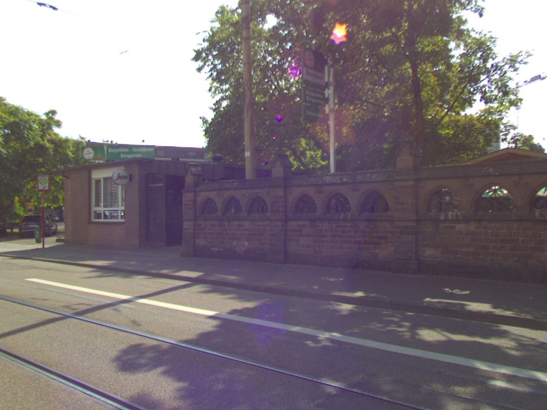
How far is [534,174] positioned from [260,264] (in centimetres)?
658

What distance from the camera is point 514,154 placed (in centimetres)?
1113

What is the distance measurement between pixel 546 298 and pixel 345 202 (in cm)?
488

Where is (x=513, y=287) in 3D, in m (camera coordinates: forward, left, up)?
(8.68, -4.20, -1.42)

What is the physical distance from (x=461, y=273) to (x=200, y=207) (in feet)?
25.8

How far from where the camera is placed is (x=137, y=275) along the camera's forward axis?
1232 centimetres

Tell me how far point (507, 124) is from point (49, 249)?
58.9ft

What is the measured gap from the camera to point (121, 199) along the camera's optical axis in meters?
19.7

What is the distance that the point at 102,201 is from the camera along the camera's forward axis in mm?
20402

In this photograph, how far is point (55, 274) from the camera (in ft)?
39.6

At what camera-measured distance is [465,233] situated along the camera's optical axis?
989 centimetres

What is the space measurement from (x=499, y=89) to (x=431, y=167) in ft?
13.9

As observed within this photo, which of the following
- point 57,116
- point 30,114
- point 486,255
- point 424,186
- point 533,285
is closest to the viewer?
point 533,285

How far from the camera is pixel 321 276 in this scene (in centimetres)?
1061

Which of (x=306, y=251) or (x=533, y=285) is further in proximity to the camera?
(x=306, y=251)

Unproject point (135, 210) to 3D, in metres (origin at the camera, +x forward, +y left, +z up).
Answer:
(18.49, 5.43, -0.19)

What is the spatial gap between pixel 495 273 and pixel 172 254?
10.0 m

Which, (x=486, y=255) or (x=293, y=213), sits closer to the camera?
(x=486, y=255)

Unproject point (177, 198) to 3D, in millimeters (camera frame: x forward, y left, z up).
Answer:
(18496, 3742, 267)

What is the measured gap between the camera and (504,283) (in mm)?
9043

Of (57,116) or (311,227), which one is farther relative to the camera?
(57,116)

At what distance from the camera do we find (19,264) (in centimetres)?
1490

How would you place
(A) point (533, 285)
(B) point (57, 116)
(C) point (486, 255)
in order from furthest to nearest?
(B) point (57, 116), (C) point (486, 255), (A) point (533, 285)
